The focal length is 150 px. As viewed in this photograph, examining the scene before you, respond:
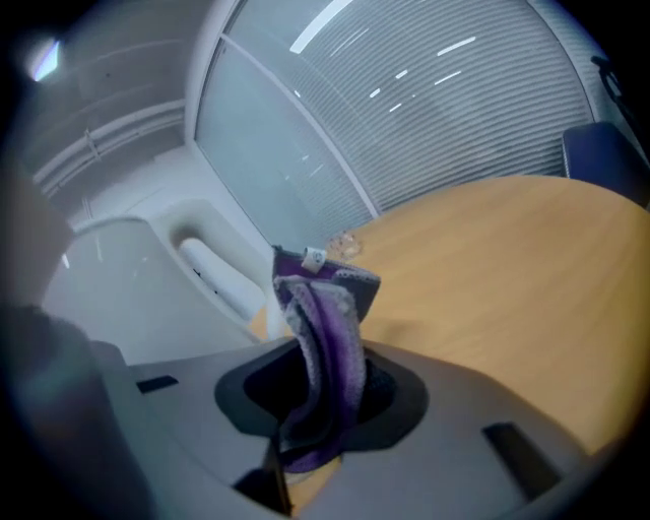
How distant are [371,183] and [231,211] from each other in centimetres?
132.3

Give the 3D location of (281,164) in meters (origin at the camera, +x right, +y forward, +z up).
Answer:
(-0.260, 0.803, 0.562)

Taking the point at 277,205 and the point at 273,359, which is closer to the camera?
the point at 273,359

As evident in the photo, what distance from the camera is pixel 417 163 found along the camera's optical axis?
1.616 feet

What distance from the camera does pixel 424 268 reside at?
0.24 meters

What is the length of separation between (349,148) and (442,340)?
0.74m

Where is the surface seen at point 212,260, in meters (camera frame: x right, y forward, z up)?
(-1.052, 1.239, -0.013)

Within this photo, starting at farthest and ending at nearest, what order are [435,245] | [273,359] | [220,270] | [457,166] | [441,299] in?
[220,270], [457,166], [435,245], [441,299], [273,359]

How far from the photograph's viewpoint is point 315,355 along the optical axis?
6.8 cm

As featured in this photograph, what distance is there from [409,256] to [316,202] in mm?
688

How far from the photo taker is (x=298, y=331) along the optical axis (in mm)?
65

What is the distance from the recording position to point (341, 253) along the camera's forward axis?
451mm

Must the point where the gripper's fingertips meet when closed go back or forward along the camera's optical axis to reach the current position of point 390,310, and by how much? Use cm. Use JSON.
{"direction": "forward", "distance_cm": 10.8}

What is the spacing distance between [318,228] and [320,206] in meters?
0.15

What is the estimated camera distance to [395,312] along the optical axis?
20.6 cm

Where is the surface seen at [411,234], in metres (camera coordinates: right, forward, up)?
(0.226, 0.369, 0.066)

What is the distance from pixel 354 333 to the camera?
2.60 inches

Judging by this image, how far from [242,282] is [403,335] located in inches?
57.78

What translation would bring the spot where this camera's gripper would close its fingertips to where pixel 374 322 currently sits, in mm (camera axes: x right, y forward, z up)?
(79, 106, -41)

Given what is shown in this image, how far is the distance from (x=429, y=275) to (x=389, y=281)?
0.07 meters

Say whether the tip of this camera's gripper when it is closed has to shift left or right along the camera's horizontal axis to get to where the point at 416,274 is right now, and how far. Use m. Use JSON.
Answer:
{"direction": "right", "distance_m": 0.164}

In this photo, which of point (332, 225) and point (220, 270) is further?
point (220, 270)

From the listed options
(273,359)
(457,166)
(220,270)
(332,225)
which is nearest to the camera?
(273,359)

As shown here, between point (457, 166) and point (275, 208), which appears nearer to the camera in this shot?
point (457, 166)

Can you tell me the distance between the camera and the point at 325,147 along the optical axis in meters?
0.63

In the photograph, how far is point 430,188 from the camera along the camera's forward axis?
1.729 feet

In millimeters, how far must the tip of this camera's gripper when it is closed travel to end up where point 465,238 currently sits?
310
